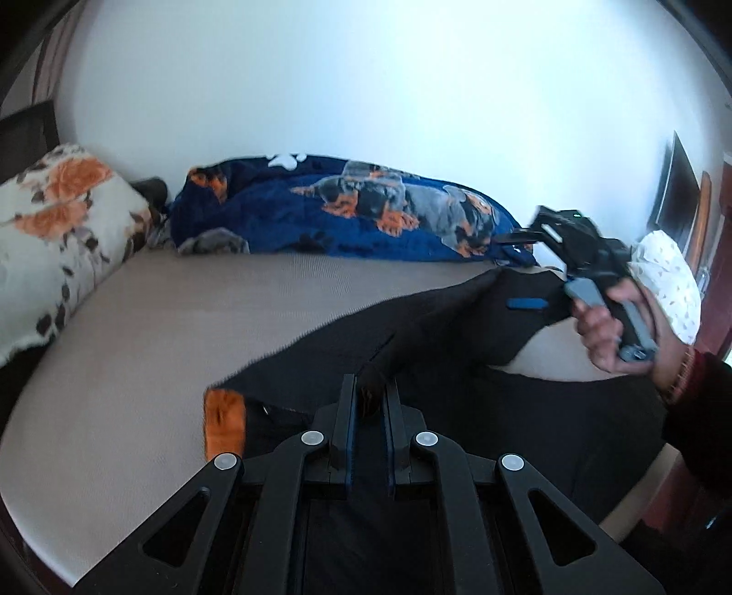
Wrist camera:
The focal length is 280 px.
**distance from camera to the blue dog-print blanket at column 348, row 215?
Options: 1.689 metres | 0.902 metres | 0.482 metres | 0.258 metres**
0.482 metres

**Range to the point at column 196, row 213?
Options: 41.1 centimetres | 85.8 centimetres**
41.1 centimetres

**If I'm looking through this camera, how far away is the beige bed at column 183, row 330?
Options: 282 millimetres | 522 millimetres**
282 millimetres

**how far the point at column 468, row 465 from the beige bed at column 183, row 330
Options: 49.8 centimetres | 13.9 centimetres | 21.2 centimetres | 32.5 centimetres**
32.5 centimetres

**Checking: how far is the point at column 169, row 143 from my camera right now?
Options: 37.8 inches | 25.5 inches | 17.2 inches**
17.2 inches

